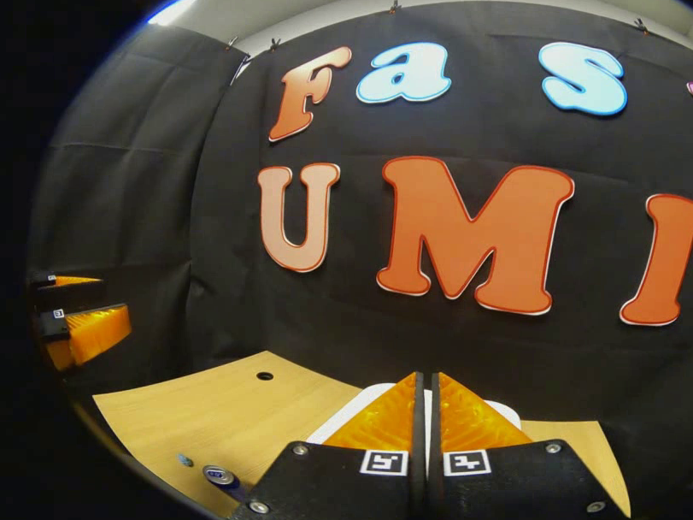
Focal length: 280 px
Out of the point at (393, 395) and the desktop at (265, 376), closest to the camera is the point at (393, 395).
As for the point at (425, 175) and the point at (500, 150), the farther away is the point at (425, 175).
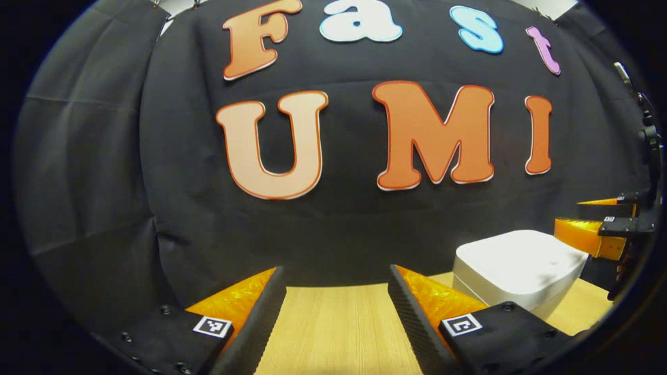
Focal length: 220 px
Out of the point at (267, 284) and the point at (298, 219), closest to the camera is the point at (267, 284).
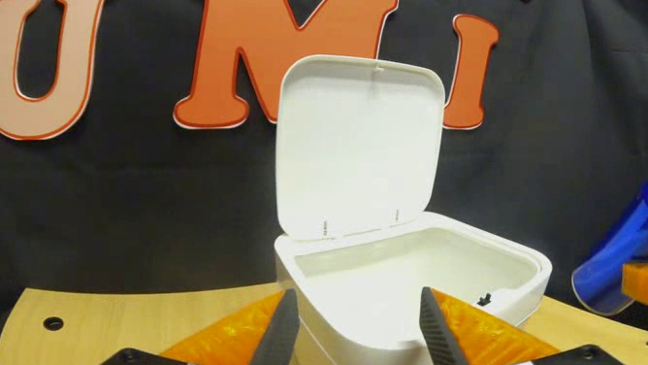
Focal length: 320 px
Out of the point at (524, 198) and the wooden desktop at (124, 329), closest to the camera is the wooden desktop at (124, 329).
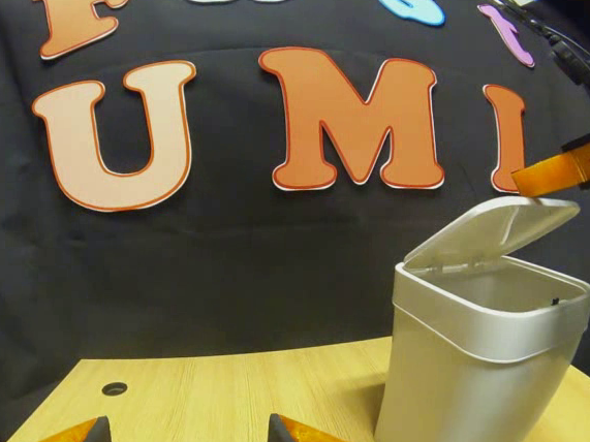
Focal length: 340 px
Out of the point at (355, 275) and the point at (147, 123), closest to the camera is the point at (147, 123).
